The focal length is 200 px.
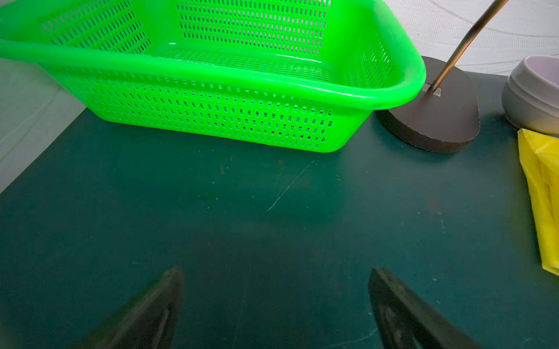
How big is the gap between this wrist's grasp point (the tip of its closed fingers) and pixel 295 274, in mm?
62

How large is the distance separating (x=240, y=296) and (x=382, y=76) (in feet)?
0.71

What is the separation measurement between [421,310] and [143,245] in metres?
0.18

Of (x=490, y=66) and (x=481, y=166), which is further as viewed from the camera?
(x=490, y=66)

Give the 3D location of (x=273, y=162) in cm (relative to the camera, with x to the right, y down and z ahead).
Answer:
(-0.4, -0.9, 21.2)

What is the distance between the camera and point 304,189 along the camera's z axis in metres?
0.20

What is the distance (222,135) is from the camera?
0.21 metres

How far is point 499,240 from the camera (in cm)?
17.6

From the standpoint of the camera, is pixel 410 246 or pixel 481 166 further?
pixel 481 166

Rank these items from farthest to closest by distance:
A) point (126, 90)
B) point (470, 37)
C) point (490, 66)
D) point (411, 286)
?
point (490, 66) → point (470, 37) → point (126, 90) → point (411, 286)

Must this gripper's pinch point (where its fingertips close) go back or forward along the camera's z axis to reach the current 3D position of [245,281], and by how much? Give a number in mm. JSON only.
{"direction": "forward", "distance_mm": 50}

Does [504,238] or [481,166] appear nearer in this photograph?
[504,238]

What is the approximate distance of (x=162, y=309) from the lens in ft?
0.26

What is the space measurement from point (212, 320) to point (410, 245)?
0.17 m

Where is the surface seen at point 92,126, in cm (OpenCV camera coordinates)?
(-21.5, -4.8, 22.7)

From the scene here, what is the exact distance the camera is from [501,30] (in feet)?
1.09

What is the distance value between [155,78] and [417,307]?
200 mm

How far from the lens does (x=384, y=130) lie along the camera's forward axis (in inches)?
9.99

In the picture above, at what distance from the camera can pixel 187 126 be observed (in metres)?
0.21

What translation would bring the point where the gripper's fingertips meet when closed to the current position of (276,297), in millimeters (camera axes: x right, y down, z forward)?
(-1, 35, 46)

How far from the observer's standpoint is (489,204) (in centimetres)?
19.8

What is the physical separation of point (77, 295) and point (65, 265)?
1.03 inches

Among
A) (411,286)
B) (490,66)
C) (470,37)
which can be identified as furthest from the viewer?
(490,66)

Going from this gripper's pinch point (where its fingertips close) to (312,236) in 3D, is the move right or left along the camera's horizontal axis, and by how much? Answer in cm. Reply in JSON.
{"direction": "right", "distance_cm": 3.0}

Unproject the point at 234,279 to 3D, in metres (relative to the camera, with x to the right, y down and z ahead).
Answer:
(-0.032, 0.076, 0.146)

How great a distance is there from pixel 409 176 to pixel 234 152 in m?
0.19

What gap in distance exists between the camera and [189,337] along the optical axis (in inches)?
4.95
